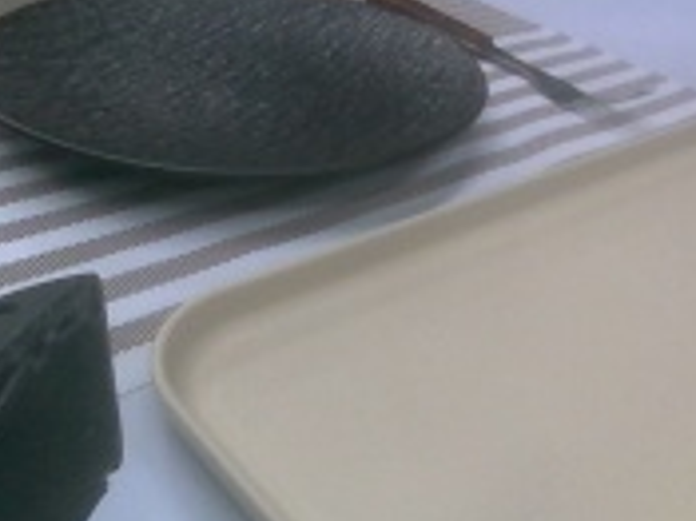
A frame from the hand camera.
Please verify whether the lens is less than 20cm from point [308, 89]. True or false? false
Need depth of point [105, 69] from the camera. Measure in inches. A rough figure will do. 15in
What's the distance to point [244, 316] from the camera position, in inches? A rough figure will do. 10in
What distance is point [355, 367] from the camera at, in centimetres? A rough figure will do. 24cm
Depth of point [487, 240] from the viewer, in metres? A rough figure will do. 0.30m
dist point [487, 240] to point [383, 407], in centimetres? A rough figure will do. 9cm
